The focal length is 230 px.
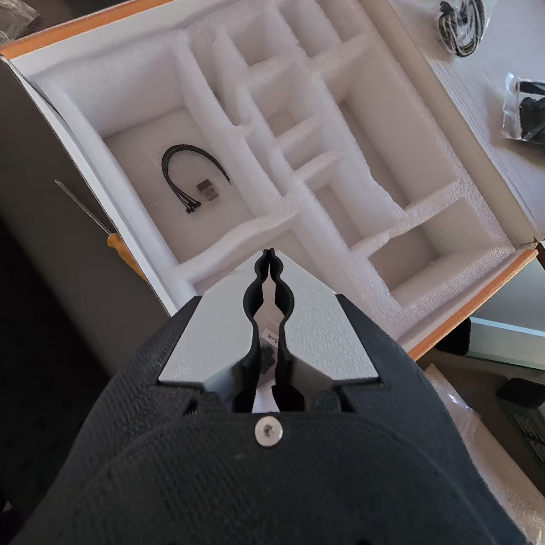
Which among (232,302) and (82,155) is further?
(82,155)

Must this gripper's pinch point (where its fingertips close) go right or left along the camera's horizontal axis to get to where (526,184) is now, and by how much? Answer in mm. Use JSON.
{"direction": "right", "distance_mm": 237}

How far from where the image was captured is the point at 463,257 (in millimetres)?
222

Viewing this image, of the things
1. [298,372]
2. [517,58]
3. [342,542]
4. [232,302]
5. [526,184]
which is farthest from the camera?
[517,58]

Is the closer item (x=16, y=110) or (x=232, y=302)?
(x=232, y=302)

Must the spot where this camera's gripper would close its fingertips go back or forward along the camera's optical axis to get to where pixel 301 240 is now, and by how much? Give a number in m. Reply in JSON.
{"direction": "forward", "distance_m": 0.088}

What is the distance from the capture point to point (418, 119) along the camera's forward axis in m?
0.208

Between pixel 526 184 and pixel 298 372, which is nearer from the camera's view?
pixel 298 372

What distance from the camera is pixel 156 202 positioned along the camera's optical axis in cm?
23.1

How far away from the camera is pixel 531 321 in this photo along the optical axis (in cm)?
29.3

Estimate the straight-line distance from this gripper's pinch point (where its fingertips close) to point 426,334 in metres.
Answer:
0.143

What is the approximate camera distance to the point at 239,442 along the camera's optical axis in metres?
0.048

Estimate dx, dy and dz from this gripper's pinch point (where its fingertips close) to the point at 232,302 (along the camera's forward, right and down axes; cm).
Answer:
(-6.1, -1.5, 2.5)

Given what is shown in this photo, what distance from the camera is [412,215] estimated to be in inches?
7.83

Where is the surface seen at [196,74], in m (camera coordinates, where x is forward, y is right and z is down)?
(0.186, -0.062, -0.161)

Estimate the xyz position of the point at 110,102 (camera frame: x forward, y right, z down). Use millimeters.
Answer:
(196, -139, -145)

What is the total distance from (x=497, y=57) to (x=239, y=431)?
0.394 m

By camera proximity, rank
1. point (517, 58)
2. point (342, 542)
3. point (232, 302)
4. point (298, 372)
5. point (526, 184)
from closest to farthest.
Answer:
point (342, 542) → point (298, 372) → point (232, 302) → point (526, 184) → point (517, 58)

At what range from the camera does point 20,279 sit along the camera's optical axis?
0.204 metres

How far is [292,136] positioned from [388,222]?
0.112 metres

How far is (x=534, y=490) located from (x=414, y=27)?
1.676 ft

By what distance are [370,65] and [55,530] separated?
12.82 inches

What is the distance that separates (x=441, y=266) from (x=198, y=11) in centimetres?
31.4

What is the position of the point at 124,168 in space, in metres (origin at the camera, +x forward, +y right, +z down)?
(0.229, -0.149, -0.104)

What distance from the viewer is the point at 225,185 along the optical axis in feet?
0.795

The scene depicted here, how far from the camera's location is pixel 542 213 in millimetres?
210

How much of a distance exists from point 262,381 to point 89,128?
0.839ft
